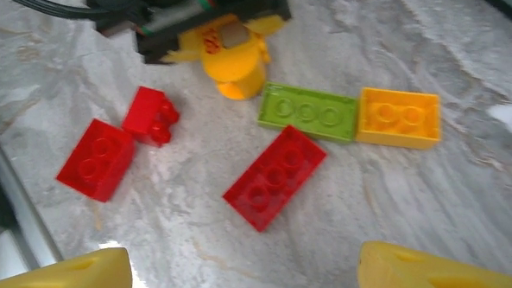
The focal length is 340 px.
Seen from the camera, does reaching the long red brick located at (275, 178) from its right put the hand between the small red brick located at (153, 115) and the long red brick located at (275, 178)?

No.

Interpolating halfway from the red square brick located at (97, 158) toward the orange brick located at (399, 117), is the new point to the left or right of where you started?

Right.

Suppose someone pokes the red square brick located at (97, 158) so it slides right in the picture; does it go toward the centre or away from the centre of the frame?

Toward the centre.

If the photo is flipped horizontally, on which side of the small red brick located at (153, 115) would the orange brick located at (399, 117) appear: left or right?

Left.

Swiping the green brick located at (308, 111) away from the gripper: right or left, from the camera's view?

Right.

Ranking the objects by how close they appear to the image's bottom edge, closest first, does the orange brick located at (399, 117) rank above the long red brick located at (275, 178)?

No.

